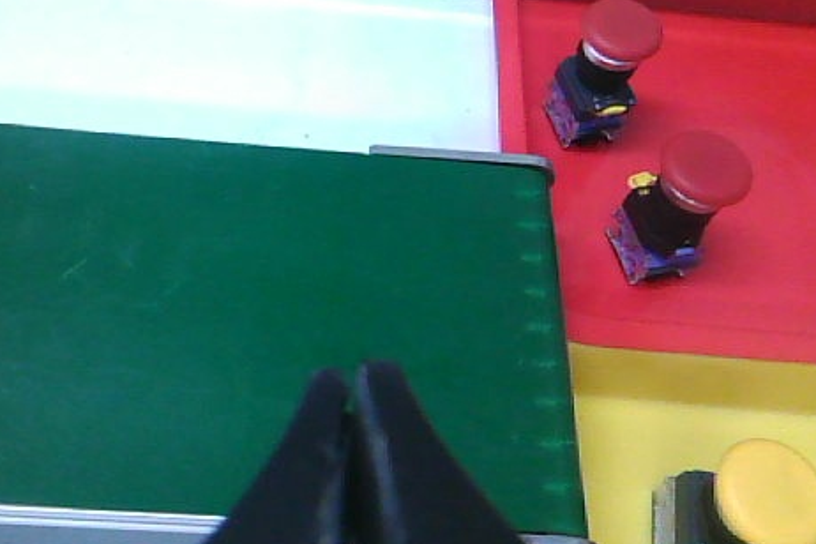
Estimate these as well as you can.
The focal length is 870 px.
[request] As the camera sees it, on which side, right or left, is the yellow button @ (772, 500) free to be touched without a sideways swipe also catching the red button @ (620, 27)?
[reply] Right
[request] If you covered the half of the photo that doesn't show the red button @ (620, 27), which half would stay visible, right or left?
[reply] Right
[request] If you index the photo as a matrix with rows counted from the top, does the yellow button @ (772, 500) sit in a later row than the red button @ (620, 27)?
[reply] Yes
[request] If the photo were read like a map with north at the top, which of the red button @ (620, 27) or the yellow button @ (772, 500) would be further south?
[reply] The yellow button
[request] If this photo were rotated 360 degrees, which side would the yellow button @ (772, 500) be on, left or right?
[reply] Right
